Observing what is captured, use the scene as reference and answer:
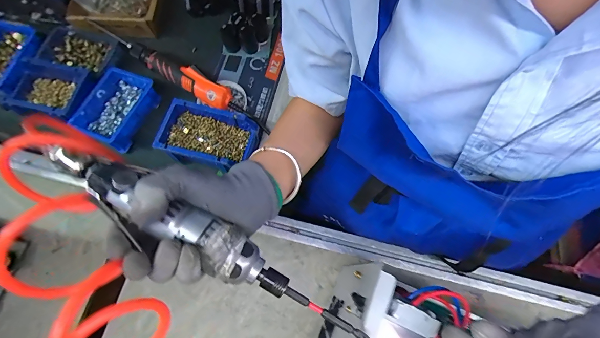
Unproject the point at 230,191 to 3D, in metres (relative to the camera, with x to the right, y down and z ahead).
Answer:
(-0.061, 0.020, 0.267)

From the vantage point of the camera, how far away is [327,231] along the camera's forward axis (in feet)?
1.894

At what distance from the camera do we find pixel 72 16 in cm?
68.7

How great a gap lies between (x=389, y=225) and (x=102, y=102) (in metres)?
0.588

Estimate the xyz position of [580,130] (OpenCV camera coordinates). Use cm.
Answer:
(18.0, -2.4, 19.5)

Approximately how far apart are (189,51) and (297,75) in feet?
1.393

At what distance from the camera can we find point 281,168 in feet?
1.056

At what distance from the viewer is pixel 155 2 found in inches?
26.99

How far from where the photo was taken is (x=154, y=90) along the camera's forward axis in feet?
1.969

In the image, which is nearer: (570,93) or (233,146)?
(570,93)

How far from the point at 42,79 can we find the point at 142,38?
0.718 ft

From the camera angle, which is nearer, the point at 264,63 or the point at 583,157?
the point at 583,157

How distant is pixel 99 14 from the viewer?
0.659 meters

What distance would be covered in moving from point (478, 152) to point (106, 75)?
65.9 centimetres

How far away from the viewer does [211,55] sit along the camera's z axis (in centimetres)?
67.4

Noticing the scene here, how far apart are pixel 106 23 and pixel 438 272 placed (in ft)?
2.741

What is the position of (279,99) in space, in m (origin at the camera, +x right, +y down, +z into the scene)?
(-0.043, -0.146, 0.641)

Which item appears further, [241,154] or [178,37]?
[178,37]

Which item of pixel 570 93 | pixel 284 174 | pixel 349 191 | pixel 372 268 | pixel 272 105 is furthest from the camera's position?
pixel 272 105

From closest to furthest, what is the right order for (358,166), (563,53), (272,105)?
(563,53), (358,166), (272,105)

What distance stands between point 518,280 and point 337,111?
480 mm

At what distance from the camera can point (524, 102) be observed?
195 millimetres

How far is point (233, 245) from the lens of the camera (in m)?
0.242
